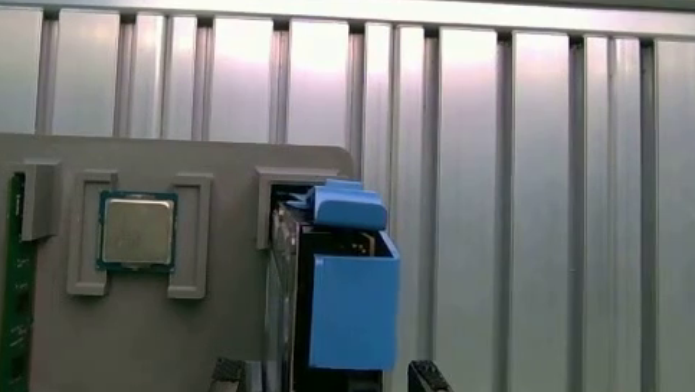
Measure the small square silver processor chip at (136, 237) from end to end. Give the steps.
Actual size ≈ 3.4 cm
Opposite edges: (135, 269), (139, 195)
Size in the image = √((139 - 135)² + (269 - 195)²) = 74 px
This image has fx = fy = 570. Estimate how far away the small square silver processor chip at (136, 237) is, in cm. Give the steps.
Distance from the camera = focal length · actual size / size in the image = 570 · 3.4 / 74 = 26.2 cm
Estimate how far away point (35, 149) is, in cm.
27.2
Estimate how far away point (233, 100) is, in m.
0.29
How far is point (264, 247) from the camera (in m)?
0.27
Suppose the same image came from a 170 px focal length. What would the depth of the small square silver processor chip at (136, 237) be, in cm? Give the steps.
Distance from the camera = focal length · actual size / size in the image = 170 · 3.4 / 74 = 7.8 cm
